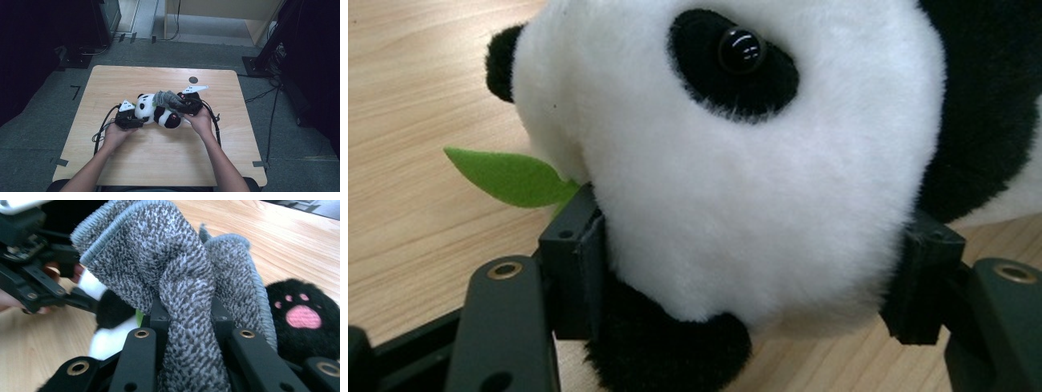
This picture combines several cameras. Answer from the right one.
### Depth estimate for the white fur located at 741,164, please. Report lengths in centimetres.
About 6.7 centimetres.

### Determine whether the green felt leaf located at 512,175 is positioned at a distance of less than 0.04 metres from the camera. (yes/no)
no

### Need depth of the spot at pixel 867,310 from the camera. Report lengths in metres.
It's about 0.078 metres away.

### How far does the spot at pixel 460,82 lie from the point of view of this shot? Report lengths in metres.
About 0.180 metres from the camera.

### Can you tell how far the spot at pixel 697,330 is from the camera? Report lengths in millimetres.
It's 77 millimetres away.

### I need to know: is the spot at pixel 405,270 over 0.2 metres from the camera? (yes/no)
no

